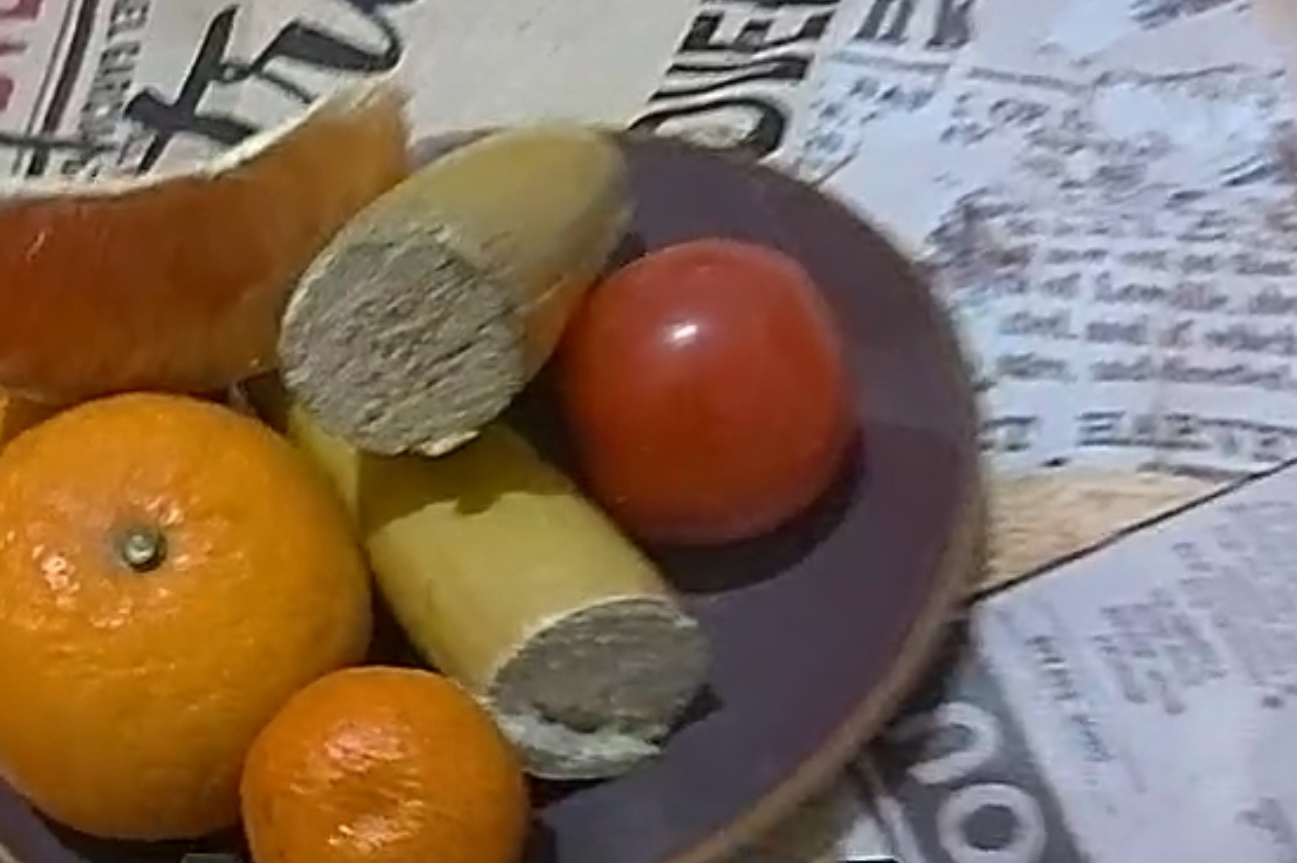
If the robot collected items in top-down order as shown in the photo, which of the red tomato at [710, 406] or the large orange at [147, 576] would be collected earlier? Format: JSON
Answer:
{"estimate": "the red tomato"}
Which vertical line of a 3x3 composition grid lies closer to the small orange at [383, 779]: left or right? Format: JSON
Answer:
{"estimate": "left"}
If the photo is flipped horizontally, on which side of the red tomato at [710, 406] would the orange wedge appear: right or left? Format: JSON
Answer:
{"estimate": "right"}
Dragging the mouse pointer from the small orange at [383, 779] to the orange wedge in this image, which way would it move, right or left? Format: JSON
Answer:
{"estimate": "left"}
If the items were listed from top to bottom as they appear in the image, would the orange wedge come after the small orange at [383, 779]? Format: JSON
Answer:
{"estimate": "no"}
